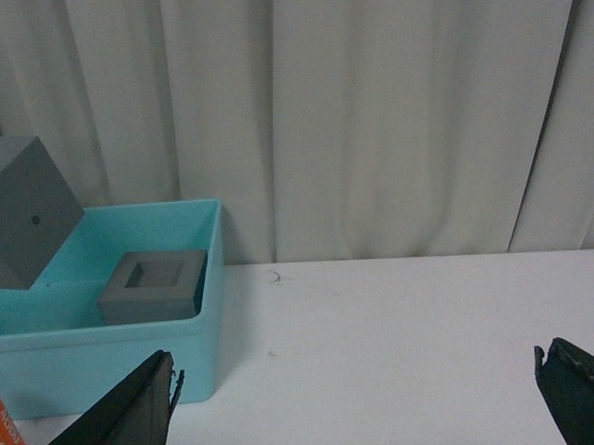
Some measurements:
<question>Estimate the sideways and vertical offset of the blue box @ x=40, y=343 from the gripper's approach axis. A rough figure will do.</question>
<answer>left 0.21m, down 0.17m</answer>
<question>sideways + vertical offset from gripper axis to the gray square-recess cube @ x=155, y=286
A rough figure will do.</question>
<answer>left 0.16m, down 0.19m</answer>
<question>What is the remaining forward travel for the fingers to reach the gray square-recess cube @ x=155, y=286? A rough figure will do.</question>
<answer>~0.30m</answer>
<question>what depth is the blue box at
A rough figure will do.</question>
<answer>~0.36m</answer>
